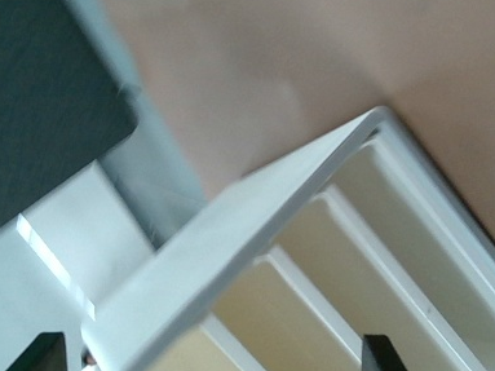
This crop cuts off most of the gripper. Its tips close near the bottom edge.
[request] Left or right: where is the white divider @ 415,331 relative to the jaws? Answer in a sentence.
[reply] To bring the tool in line with the white divider @ 415,331, nudge it right.
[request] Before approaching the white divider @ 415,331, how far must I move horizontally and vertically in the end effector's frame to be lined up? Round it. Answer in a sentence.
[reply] The in-plane displacement from the gripper axis to the white divider @ 415,331 amounts to 0.15 m to the right and 0.09 m down.
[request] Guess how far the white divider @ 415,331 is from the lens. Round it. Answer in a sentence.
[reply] The camera's distance to the white divider @ 415,331 comes out to 0.42 m.
